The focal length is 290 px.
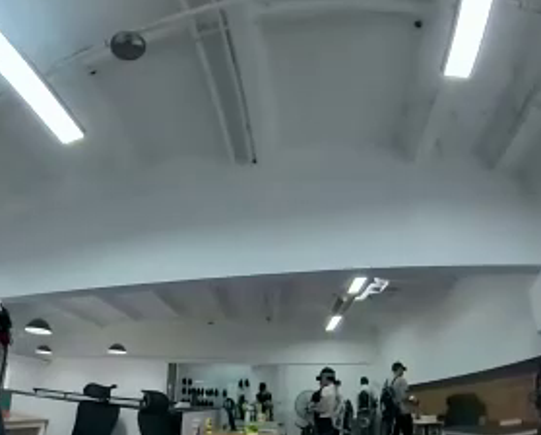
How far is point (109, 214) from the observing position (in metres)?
2.96

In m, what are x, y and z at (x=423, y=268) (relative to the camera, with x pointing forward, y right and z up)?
(2.561, 1.319, -0.365)

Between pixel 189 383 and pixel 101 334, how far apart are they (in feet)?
6.86

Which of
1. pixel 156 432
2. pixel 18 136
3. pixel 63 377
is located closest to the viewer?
pixel 156 432

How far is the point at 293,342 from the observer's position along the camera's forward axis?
499.6 cm

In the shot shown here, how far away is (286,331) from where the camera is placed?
16.683ft

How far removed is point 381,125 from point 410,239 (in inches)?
44.34

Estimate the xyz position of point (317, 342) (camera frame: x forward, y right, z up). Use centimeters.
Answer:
(508.6, 92.5, -214.2)

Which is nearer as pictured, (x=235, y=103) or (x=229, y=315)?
(x=235, y=103)

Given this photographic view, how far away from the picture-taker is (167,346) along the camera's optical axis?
4.76m

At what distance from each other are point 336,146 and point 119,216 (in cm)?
237.0

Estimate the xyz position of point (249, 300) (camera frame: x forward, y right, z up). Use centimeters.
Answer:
(506.1, -33.0, -141.2)

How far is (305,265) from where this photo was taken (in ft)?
8.35

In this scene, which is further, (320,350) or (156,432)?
(320,350)

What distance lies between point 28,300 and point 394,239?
3926 millimetres

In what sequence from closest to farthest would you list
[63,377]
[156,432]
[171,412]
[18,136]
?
1. [156,432]
2. [171,412]
3. [18,136]
4. [63,377]

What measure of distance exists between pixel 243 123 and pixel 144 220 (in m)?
1.35

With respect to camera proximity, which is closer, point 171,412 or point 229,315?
point 171,412

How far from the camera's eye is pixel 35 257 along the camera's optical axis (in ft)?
9.01

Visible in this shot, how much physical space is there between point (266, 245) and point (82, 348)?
4726 millimetres

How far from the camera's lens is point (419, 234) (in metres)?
2.68

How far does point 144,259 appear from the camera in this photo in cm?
263.6

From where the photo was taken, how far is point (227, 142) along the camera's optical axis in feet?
9.64
